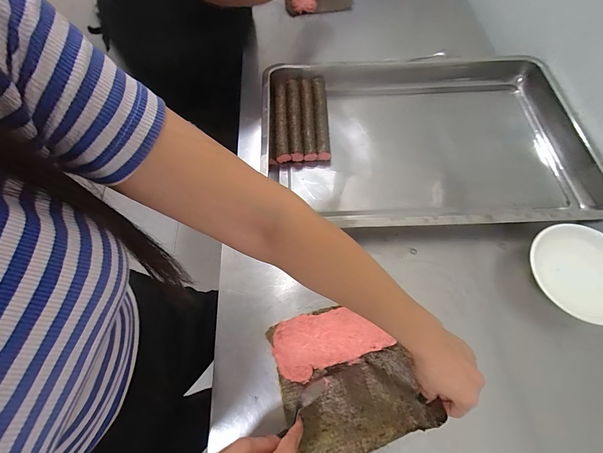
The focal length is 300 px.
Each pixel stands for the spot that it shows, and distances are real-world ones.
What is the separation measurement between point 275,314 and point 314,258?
0.688ft

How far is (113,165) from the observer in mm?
189

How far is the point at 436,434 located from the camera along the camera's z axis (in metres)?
0.394

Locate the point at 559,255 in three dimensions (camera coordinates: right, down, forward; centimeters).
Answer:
(38.2, 4.3, 44.2)

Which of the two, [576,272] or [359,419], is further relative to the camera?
[576,272]

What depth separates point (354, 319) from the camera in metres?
0.440

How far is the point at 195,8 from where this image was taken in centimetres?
60.7

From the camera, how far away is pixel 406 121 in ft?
2.208

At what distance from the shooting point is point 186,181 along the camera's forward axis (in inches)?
8.28

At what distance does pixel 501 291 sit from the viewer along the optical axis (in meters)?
0.467

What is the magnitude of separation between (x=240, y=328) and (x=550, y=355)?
0.447m

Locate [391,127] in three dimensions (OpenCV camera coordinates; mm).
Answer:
(204, -225, 682)

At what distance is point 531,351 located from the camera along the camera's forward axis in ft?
1.434

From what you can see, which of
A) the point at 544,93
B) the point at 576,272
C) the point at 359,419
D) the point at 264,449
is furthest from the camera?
the point at 544,93

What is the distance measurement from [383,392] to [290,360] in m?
0.133

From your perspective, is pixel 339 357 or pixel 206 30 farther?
pixel 206 30

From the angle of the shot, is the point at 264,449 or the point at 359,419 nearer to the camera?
the point at 264,449

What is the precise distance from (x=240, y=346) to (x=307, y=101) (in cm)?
47.5

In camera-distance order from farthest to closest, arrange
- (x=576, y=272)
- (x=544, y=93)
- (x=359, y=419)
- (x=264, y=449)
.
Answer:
(x=544, y=93)
(x=576, y=272)
(x=359, y=419)
(x=264, y=449)

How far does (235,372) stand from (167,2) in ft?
2.359

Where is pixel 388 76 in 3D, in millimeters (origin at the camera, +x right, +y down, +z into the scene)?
(185, -319, 638)

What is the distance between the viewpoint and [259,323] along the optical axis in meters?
0.442

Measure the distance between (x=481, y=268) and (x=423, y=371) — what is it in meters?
0.240
